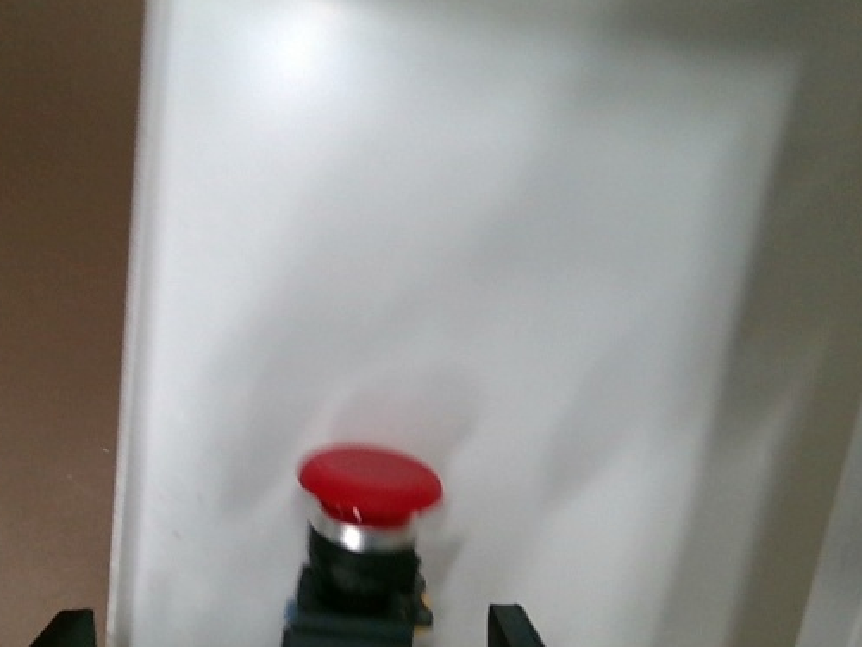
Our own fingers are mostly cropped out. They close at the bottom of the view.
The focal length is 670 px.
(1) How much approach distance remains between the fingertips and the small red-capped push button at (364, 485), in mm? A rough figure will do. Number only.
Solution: 105
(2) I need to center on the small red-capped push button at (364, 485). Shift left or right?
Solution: right
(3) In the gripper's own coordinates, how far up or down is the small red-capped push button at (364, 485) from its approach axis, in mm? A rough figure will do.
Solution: 4 up
